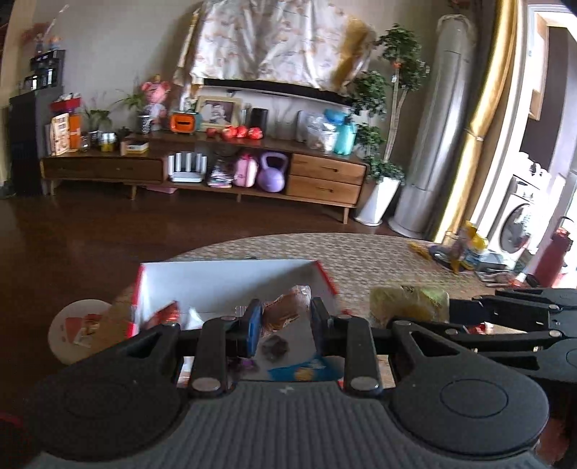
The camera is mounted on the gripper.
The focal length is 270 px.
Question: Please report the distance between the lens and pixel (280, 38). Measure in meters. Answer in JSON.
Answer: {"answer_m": 1.405}

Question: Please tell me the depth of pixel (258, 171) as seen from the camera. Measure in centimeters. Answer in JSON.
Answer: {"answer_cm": 178.2}

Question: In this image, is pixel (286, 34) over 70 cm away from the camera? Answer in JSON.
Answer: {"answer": true}

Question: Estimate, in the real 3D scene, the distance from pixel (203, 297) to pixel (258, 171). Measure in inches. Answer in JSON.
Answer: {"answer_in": 58.1}

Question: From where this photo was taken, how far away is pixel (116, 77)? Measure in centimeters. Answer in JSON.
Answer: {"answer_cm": 151.5}

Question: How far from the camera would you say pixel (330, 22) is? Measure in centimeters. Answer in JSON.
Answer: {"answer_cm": 137.1}

